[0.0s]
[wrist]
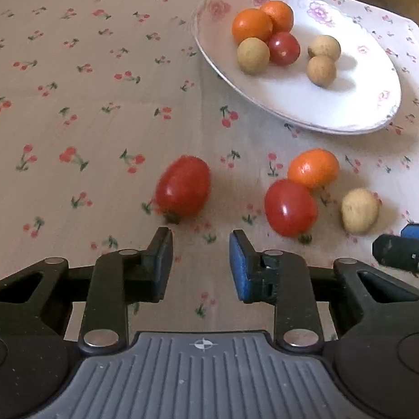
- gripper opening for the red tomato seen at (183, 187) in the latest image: 38 mm
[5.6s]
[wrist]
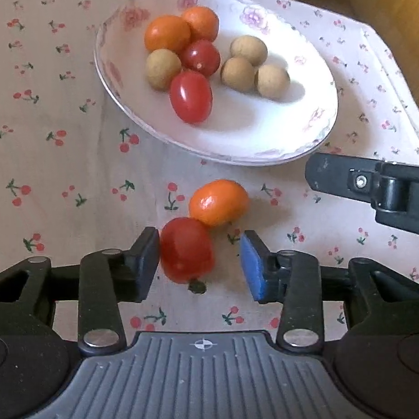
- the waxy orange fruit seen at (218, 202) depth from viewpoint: 182 mm
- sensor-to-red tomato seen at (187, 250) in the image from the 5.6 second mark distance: 161 mm
